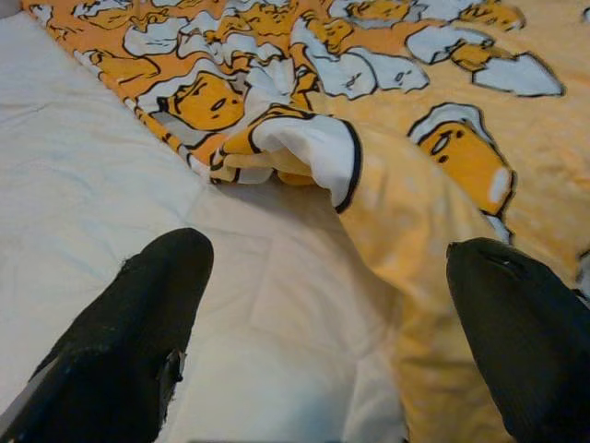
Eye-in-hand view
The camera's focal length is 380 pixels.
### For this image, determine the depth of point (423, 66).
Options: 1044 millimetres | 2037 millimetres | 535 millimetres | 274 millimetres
535 millimetres

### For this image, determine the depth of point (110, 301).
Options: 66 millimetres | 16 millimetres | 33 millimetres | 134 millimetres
66 millimetres

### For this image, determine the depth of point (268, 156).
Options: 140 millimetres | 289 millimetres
289 millimetres

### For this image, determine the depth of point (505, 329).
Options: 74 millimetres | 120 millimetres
74 millimetres

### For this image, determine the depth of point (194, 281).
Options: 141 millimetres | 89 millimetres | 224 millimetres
89 millimetres

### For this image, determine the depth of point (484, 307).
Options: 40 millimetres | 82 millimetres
82 millimetres

